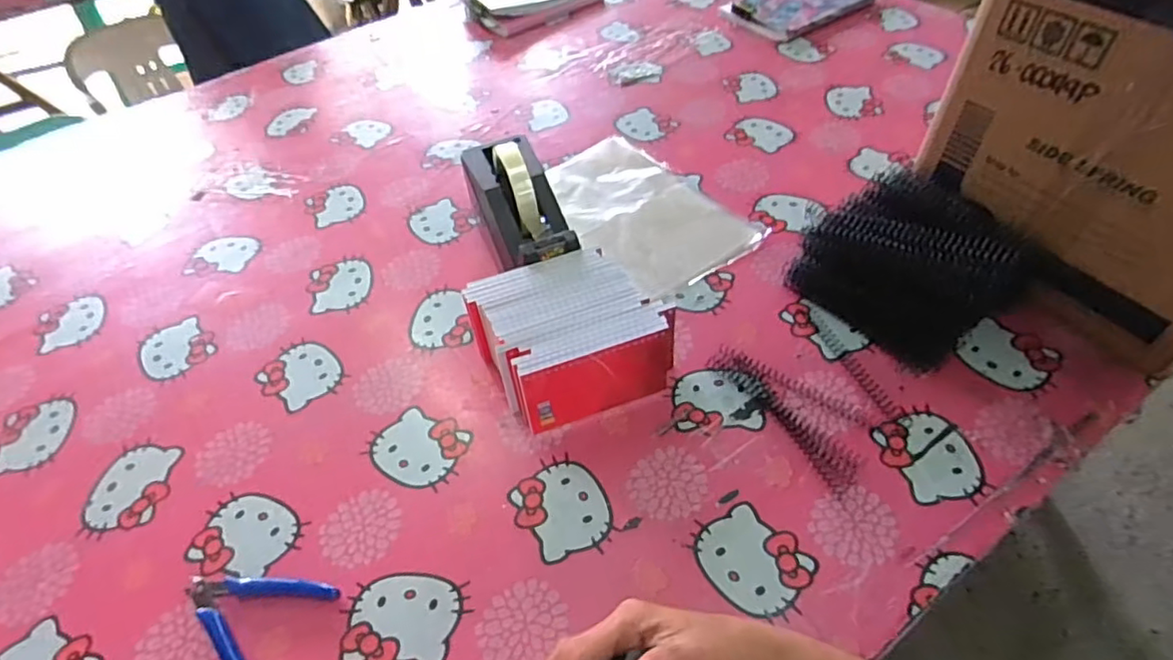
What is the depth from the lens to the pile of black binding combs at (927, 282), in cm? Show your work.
Opposite edges: (829, 210), (996, 317)
Real span across the line of sight ≈ 19.0 cm
Apparent span = √((996 − 829)² + (317 − 210)²) = 198 px
Focal length ≈ 600 px
Distance = focal length × real span ÷ apparent span = 600 × 19.0 ÷ 198 = 57.6 cm
